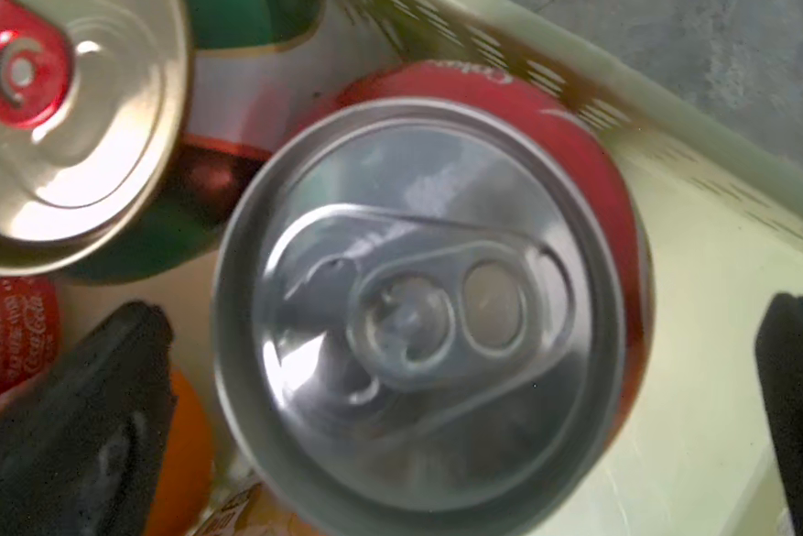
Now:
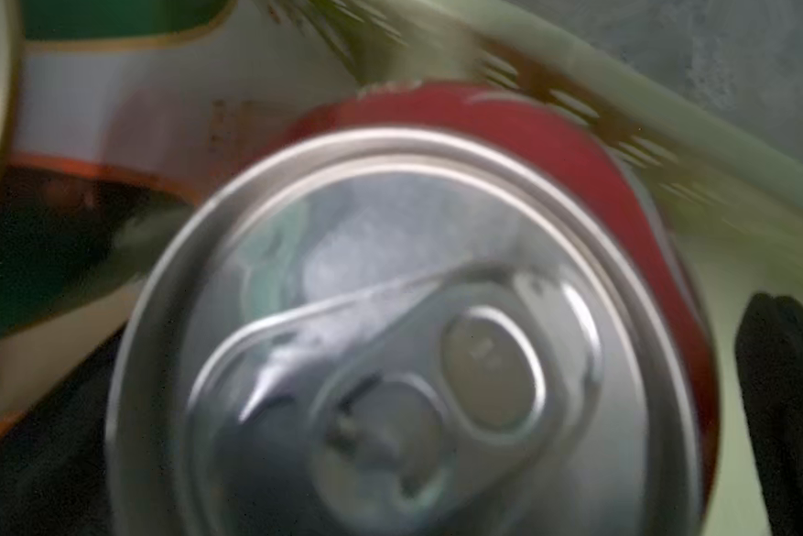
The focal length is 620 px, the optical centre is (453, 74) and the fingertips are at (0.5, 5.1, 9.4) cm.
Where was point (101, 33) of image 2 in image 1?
[241, 41]
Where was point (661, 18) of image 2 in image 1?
[684, 25]
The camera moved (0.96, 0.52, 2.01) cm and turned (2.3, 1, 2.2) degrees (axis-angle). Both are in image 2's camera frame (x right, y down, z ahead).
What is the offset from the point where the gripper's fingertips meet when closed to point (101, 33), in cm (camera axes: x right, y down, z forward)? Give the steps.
Same point in image 1: (241, 41)
Lens distortion: small
Corrected for the turn = (241, 41) rotated by (-2.3, -1, -2.2) degrees = (228, 74)
Shift in x = 228 - 101 = 127 px
Pixels from centre = 228 - 453 = -225 px
Depth = (focal length * move right - pixels from centre * move ahead) / shift = (620 * 0.96 - (-225) * 2.01) / 127 = (595.2 - (-452.25)) / 127 = 1047.45 / 127 = 8.2 cm
Right of the camera = (x - centre x) * depth / focal length = (101 - 453) * 8.2 / 620 = -4.7 cm
Down from the camera = (y - centre y) * depth / focal length = (33 - 74) * 8.2 / 620 = -0.5 cm
From the fingertips = (right, down, depth) - fingertips = (-4.7, -0.5, 8.2) - (0.5, 5.1, 9.4) = (-5.2, -5.6, -1.2) cm
If I closed now, would that point be between the fingertips? no
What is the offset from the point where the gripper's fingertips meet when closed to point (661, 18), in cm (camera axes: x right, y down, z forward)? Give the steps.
Same point in image 1: (684, 25)
Lens distortion: small
Corrected for the turn = (684, 25) rotated by (-2.3, -1, -2.2) degrees = (670, 42)
Shift in y = 42 - 18 = 24 px
Pixels from centre = 42 - 74 = -32 px
Depth = (focal length * move down - pixels from centre * move ahead) / shift = (620 * 0.52 - (-32) * 2.01) / 24 = (322.4 - (-64.32)) / 24 = 386.72 / 24 = 16.1 cm
Right of the camera: about 5.4 cm
Down from the camera: about -1.3 cm
From the fingertips = (right, down, depth) - fingertips = (5.4, -1.3, 16.1) - (0.5, 5.1, 9.4) = (4.9, -6.4, 6.7) cm
If I closed now, would that point be between the fingertips? no
